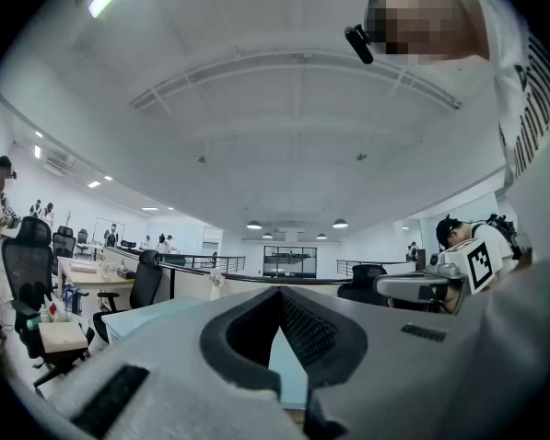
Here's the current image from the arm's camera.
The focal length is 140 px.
What's the difference between how far the surface at column 263, row 192 is and how far the surface at column 222, row 295 is from the camera (metres)? No need to be exact. Format: JSON
Answer: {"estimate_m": 3.9}
What's the difference between how far the surface at column 260, row 195 is and how far the surface at column 204, row 117 is from the camera (metres)? No need to be exact. Format: JSON
Answer: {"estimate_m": 3.1}
The surface at column 230, row 266 — depth (metres)? No need to be exact. Format: JSON
Answer: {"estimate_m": 6.9}
